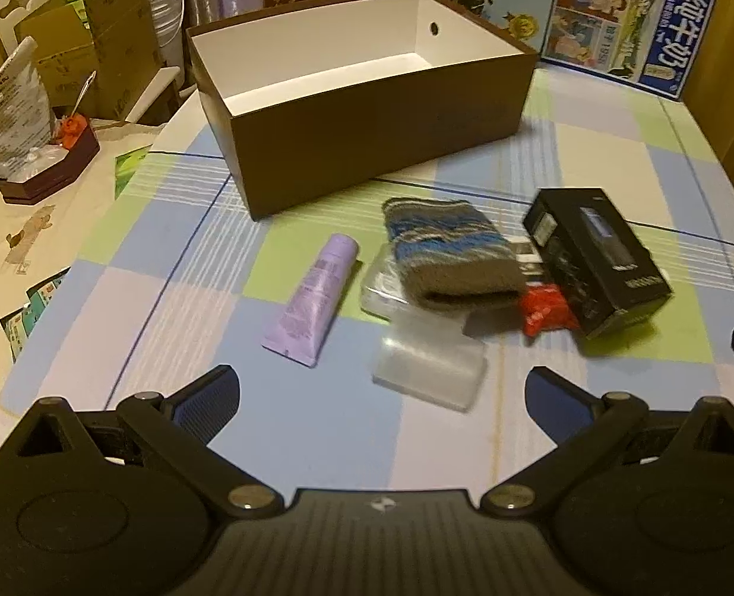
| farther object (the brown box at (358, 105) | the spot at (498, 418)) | the brown box at (358, 105) |
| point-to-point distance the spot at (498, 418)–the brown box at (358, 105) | 282 mm |
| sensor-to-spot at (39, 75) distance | 847 mm |
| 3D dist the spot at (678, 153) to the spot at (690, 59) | 219 mm |
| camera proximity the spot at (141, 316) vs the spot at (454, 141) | the spot at (141, 316) |
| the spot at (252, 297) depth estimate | 363 mm |
